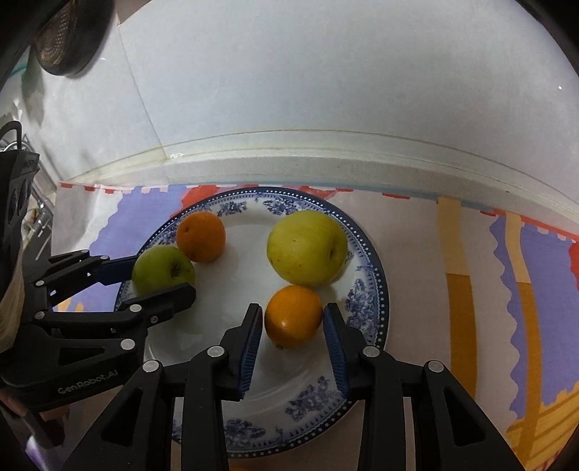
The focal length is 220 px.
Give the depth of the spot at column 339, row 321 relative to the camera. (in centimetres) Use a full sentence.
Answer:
The distance between the lens and the spot at column 339, row 321 is 9.5 centimetres.
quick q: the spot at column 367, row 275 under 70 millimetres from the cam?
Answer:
No.
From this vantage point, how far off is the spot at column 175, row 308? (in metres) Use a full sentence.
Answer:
The depth of the spot at column 175, row 308 is 0.122 metres.
